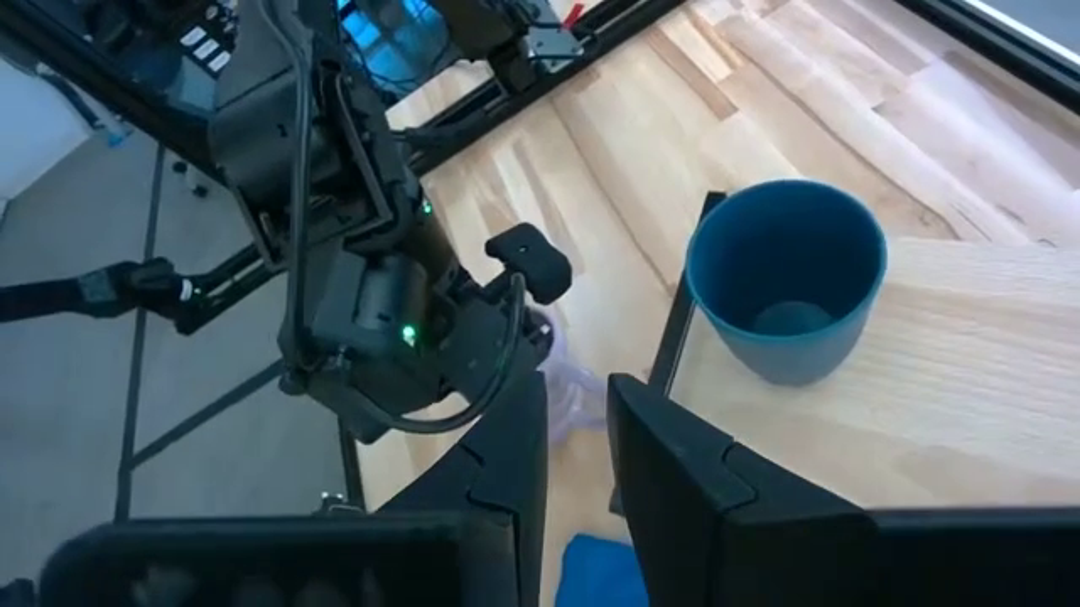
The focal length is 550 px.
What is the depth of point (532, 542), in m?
0.072
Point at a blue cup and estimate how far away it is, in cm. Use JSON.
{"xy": [785, 255], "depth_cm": 28.4}
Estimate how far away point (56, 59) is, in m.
0.506
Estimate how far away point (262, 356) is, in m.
2.025
